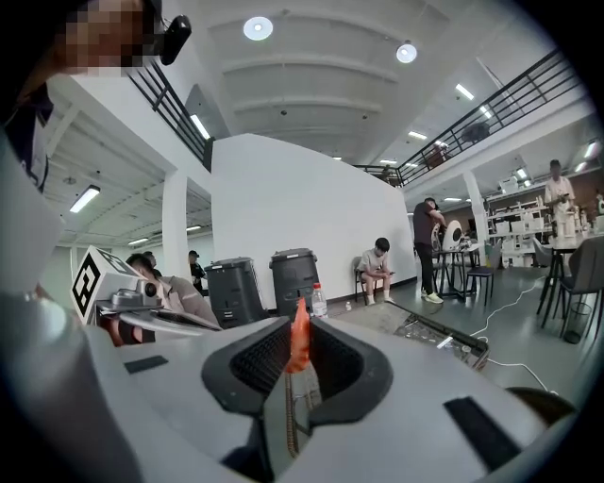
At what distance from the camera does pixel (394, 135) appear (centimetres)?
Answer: 402.4
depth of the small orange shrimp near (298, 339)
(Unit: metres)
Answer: 0.097
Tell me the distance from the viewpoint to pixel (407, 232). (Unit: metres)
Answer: 2.583
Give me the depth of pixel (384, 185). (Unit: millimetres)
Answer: 2570
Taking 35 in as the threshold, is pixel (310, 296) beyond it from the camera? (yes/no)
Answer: yes
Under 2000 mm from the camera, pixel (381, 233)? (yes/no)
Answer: no
